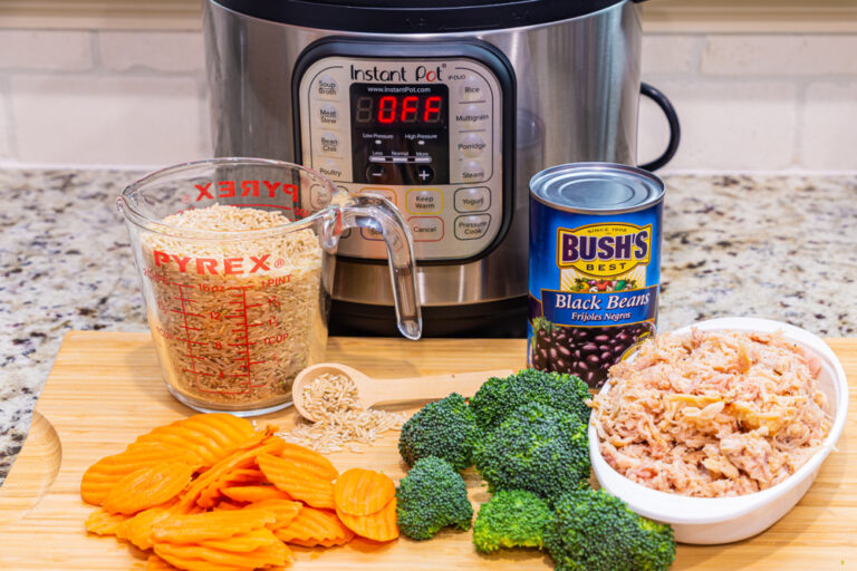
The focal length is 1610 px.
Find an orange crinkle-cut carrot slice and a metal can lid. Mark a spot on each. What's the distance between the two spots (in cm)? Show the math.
Orange crinkle-cut carrot slice: pixel (170, 448), depth ≈ 82.4 cm
Metal can lid: pixel (597, 187), depth ≈ 87.4 cm
Difference across the image ≈ 26.2 cm
Depth difference = 87.4 − 82.4 = 5.0 cm
Straight-line distance = √(difference across the image² + depth difference²) = √(26.2² + 5.0²) = 26.7 cm
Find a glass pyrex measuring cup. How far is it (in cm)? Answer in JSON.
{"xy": [249, 274], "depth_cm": 84.6}
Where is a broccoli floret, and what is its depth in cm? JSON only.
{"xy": [527, 393], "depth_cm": 83.9}
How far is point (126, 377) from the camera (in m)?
0.922
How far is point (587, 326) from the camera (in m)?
0.861
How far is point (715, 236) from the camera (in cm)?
111.3
